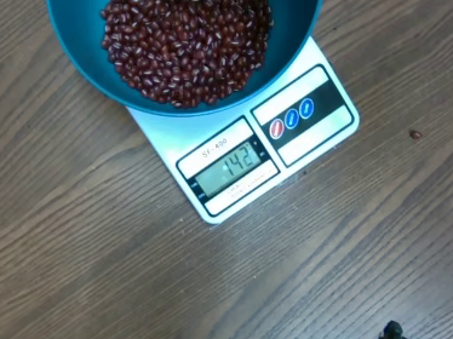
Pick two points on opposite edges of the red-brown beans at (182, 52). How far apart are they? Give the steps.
Physical span ≈ 11.6 cm
Edge pixels: (108, 52), (265, 52)
Span in pixels = 265 - 108 = 157 px
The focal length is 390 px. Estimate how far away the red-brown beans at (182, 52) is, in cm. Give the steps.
Distance = focal length · physical span / span in pixels = 390 · 11.6 / 157 = 28.8 cm
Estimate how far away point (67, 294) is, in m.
0.349
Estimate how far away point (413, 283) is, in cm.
33.8
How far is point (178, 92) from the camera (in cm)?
28.4
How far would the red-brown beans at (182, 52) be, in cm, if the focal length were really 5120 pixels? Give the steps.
Distance = focal length · physical span / span in pixels = 5120 · 11.6 / 157 = 378.3 cm
